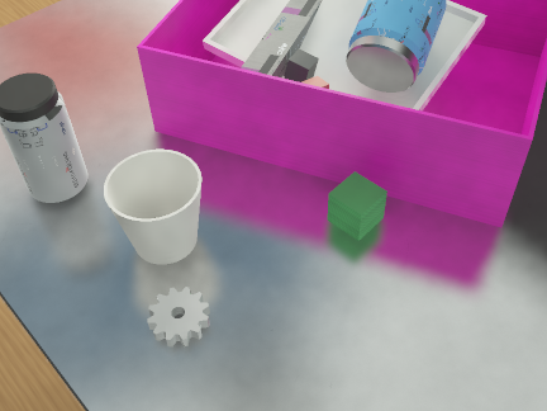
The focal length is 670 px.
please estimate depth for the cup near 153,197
The camera is 67.3 cm from the cup near 153,197.
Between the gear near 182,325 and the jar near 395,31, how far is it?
Approximately 34.8 cm.
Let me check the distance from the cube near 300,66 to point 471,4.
Somewhere around 27.4 cm.
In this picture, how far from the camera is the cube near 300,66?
The depth is 70.6 cm.
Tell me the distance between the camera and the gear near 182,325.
I'd estimate 59.4 cm.
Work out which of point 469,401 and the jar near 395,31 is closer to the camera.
point 469,401
